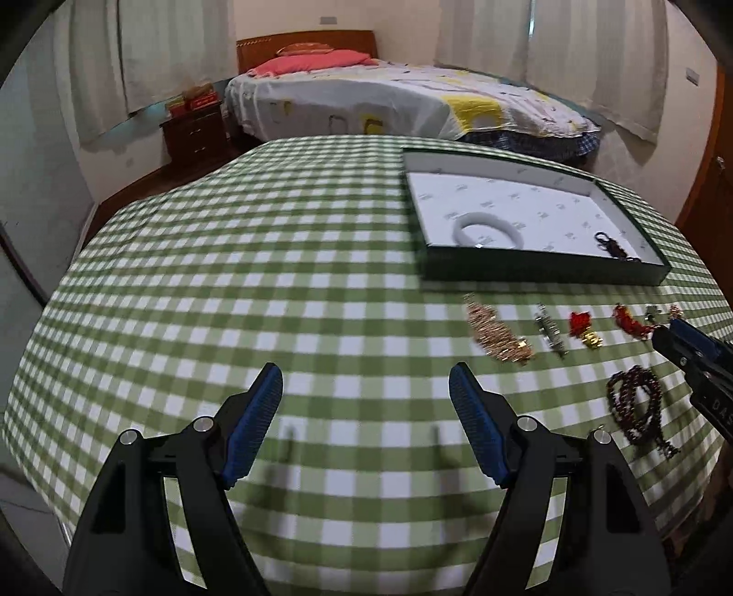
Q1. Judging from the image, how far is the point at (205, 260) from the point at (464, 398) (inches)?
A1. 10.0

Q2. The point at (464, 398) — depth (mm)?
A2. 96

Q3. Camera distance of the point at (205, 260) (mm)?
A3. 242

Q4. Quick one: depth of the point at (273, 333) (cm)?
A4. 18.8

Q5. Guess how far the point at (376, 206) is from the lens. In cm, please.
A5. 29.2

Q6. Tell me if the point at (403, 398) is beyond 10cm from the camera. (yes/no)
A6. yes

